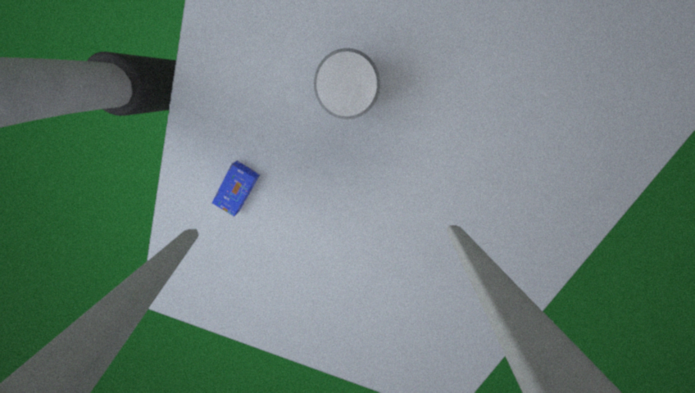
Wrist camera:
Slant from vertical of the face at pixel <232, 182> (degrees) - 90°
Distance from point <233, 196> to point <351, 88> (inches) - 10.8 inches
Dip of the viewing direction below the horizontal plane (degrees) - 69°
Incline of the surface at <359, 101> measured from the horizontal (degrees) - 0°
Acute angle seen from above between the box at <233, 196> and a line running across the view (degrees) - 57°
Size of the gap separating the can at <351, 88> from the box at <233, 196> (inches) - 6.7 inches
